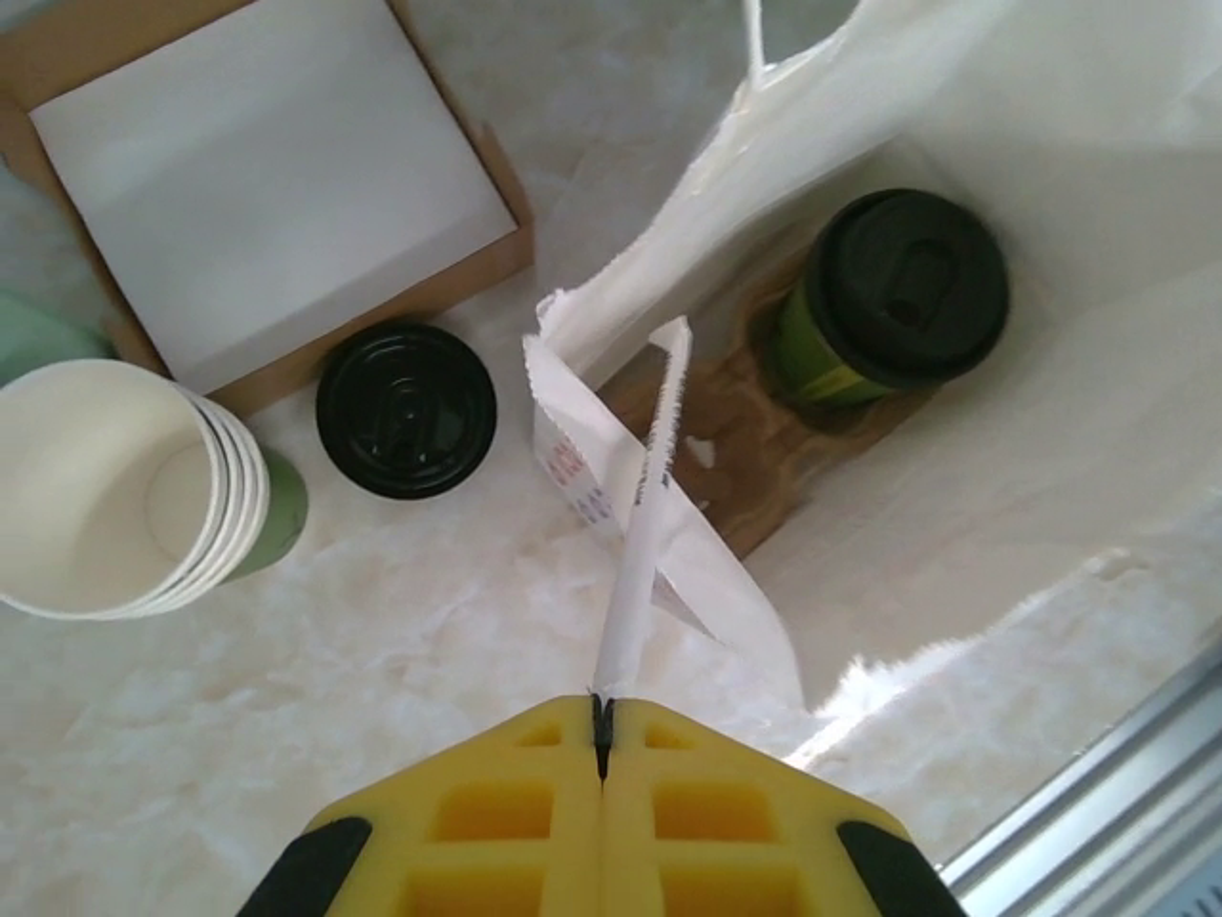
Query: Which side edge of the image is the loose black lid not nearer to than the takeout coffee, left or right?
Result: right
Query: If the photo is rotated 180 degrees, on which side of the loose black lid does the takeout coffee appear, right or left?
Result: left
